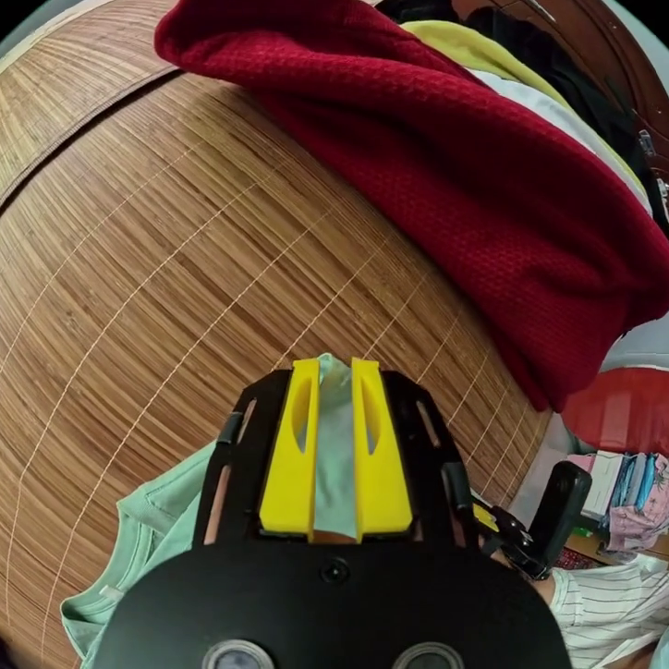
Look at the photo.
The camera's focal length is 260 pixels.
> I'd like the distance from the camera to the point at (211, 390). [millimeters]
193 mm
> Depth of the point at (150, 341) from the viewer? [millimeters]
178 mm
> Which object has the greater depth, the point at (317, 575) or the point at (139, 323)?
The point at (139, 323)
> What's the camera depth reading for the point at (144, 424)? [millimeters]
167 mm
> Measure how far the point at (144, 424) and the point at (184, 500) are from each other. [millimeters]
68 mm
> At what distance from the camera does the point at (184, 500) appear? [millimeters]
150 mm
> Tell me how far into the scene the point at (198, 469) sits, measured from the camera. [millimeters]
159 mm
